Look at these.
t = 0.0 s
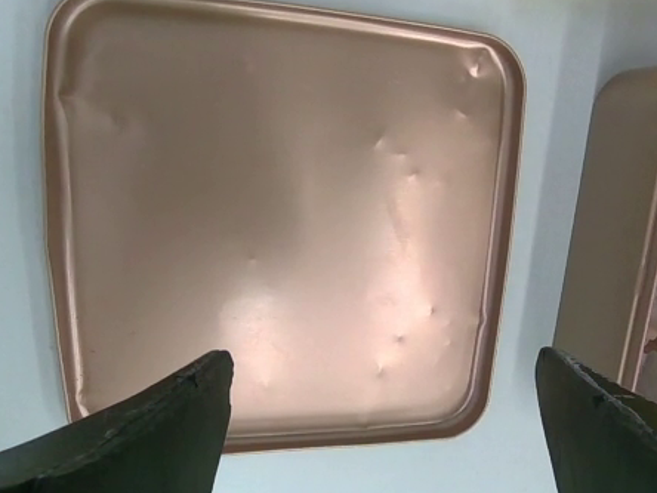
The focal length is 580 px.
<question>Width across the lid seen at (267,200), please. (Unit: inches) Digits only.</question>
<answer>7.7</answer>
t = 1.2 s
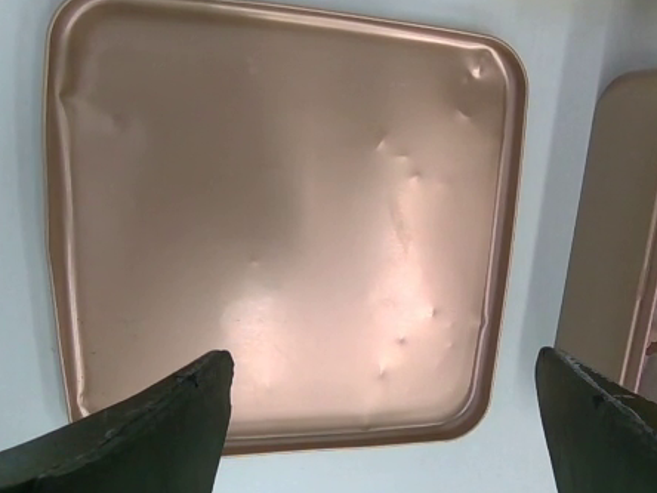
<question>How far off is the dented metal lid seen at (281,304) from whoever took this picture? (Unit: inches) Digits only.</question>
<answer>9.9</answer>
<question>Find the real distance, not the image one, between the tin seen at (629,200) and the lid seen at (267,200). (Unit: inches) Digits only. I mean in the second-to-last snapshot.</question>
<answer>6.1</answer>
